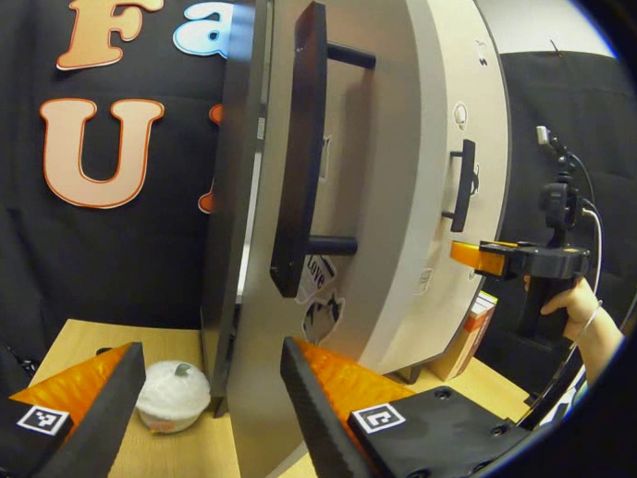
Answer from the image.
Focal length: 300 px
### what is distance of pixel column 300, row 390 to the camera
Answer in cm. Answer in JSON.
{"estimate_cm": 11.1}

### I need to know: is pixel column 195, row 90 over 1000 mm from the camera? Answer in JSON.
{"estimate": false}

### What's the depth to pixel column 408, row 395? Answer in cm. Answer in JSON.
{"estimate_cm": 9.8}

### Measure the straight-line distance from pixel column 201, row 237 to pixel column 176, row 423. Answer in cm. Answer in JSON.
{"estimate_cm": 55.9}

